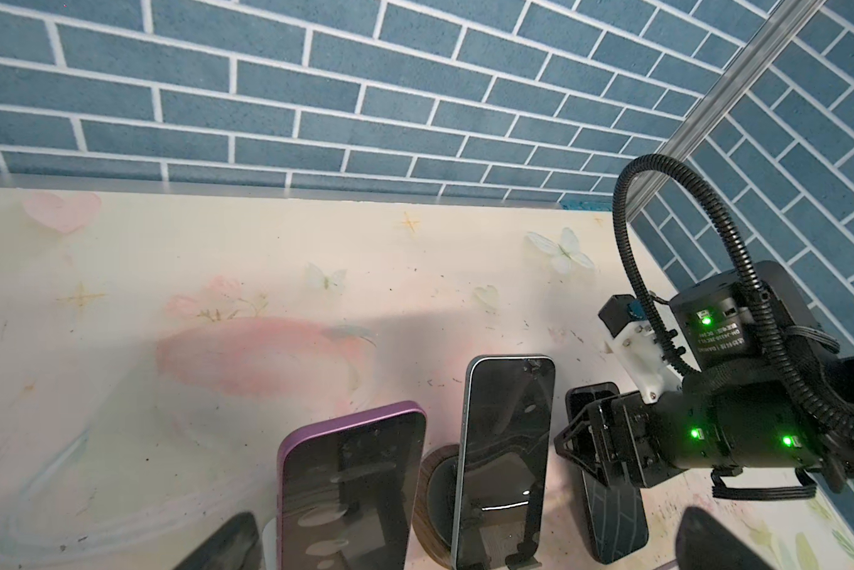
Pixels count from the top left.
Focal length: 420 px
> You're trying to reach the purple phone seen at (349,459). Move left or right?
Left.
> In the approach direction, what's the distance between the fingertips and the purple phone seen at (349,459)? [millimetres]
77 millimetres.
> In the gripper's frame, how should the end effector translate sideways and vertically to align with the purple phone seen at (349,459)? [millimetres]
55 millimetres left, 71 millimetres down.
